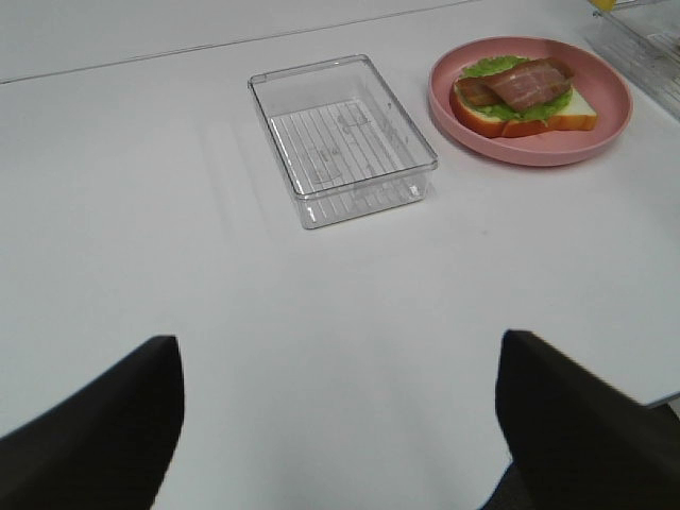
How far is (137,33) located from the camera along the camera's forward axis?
0.71m

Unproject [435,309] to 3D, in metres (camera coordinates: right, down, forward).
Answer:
(0.077, 0.062, 0.419)

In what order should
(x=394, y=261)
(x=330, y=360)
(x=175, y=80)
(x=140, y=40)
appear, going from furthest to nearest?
(x=140, y=40) > (x=175, y=80) > (x=394, y=261) > (x=330, y=360)

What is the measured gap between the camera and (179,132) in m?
0.57

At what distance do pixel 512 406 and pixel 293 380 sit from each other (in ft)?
0.94

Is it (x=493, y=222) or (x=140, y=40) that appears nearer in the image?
(x=493, y=222)

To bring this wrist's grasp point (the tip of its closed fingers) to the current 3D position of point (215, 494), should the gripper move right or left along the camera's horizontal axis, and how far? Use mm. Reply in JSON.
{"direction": "left", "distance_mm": 77}

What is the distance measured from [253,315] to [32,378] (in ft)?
0.54

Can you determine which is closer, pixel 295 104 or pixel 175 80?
pixel 295 104

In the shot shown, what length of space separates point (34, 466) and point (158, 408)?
37 mm

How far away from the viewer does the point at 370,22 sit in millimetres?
721

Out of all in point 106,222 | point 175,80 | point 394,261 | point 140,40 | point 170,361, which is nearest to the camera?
point 170,361

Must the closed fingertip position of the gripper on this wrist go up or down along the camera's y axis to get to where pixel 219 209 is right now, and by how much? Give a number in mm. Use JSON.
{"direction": "up", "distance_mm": 53}

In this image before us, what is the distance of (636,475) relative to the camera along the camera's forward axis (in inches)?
2.75

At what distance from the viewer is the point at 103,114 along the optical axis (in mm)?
592

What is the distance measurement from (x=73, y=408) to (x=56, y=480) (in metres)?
0.02

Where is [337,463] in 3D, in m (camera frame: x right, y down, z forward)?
(-0.001, 0.151, 0.343)

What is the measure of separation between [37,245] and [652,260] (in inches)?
20.98

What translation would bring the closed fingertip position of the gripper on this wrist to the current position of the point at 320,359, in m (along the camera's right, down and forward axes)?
(-0.013, 0.064, 0.271)

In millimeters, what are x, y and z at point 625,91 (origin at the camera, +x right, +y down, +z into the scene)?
(300, -147, 554)

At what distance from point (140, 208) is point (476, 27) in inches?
19.59

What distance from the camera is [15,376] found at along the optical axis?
0.39 m

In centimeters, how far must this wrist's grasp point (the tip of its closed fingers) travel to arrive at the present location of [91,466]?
5.6

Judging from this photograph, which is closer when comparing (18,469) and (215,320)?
(18,469)

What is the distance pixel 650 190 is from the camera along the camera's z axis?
0.50 m

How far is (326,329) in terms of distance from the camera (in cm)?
40.8

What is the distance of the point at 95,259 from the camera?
1.499 feet
